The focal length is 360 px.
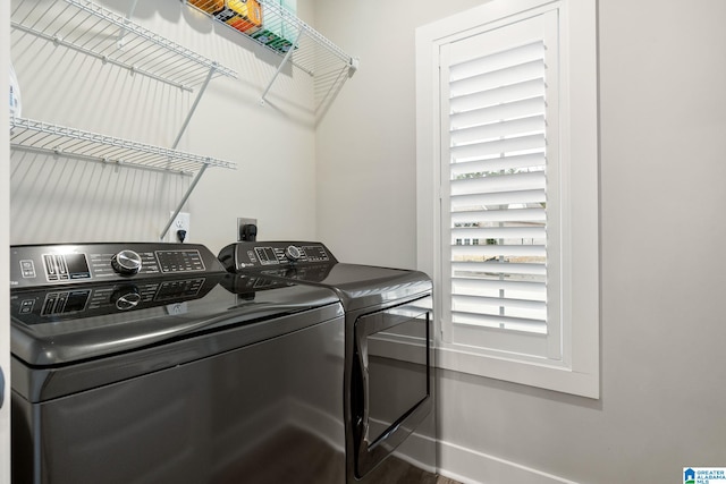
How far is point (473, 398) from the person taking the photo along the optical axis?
164 cm

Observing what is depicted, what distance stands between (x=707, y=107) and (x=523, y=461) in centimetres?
150

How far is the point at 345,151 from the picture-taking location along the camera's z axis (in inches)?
80.5

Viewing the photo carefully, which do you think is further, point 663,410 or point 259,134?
point 259,134

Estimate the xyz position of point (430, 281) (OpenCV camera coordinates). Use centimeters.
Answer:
(30, 18, 159)

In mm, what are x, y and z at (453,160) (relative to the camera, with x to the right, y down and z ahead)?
(420, -381, 1664)

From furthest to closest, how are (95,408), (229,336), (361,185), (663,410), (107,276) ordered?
(361,185) > (663,410) > (107,276) > (229,336) > (95,408)

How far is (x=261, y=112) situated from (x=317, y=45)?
2.10 ft

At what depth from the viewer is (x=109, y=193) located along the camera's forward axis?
1.26m

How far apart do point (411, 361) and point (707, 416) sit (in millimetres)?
996

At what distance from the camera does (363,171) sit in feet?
6.48

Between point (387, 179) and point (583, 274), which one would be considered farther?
point (387, 179)

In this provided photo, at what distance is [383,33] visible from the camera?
1905mm

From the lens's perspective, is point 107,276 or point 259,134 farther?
point 259,134

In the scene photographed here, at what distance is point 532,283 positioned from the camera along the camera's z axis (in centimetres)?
148

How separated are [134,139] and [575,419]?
201 cm

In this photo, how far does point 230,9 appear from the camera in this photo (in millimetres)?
1542

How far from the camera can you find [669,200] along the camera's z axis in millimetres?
1256

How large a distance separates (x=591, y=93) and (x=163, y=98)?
166cm

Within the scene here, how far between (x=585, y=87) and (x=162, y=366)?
5.39 ft

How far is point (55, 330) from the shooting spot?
54 centimetres

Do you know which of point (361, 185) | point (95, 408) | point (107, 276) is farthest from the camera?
point (361, 185)

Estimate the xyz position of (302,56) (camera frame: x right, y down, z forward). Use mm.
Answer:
(-349, -1069, 2051)
